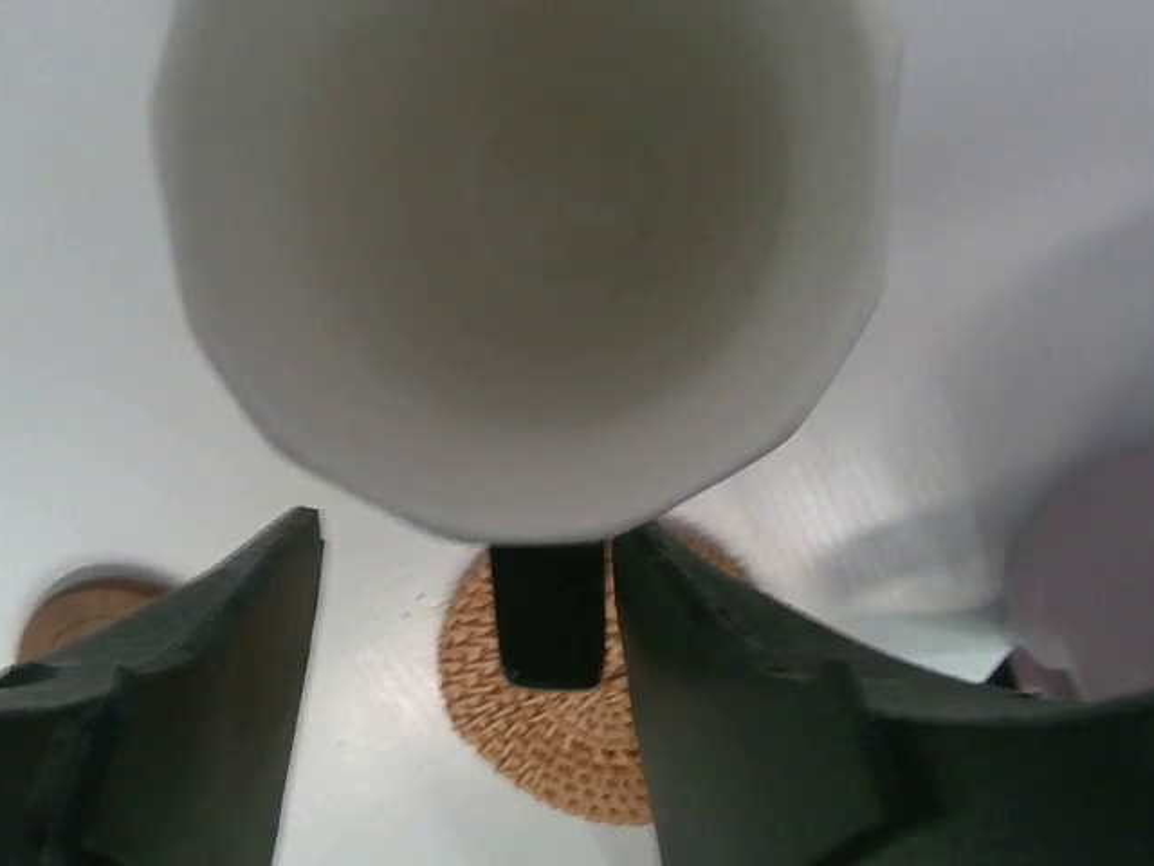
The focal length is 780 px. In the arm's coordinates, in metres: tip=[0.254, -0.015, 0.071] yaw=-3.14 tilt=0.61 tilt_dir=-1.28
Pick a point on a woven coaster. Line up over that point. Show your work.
Woven coaster: pixel (552, 738)
Where the gripper would land: (516, 426)
Offset right in the image ≈ 0.014 m
Offset up in the image ≈ -0.094 m
Image right, in the arm's axes = (cos(yaw), sin(yaw)) = (cos(-3.14), sin(-3.14)) = (-1.000, -0.002)
Image up, in the arm's axes = (-sin(yaw), cos(yaw)) = (0.002, -1.000)
Move = offset right × image right + offset up × image up = 0.014 × (-1.000, -0.002) + (-0.094) × (0.002, -1.000) = (-0.014, 0.094) m
Target = tip + move = (0.254, -0.015) + (-0.014, 0.094) = (0.240, 0.079) m
Distance to move = √((-0.014)² + 0.094²) = 0.095 m
Already lined up (within 0.02 m)? 0.095 ≥ 0.02, so no
